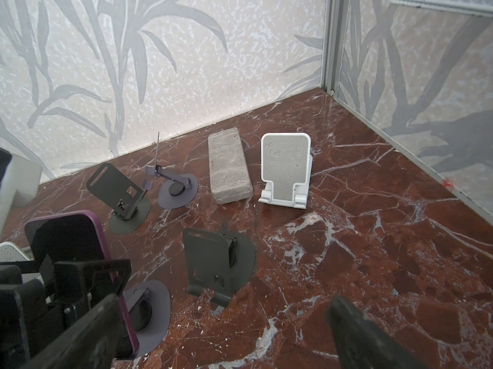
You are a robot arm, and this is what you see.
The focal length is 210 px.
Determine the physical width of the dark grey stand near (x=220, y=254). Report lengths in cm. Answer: 8.9 cm
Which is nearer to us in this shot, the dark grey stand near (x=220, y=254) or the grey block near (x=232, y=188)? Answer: the dark grey stand
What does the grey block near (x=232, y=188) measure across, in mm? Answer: 64 mm
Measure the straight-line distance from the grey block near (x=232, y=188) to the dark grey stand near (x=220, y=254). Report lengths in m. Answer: 0.125 m
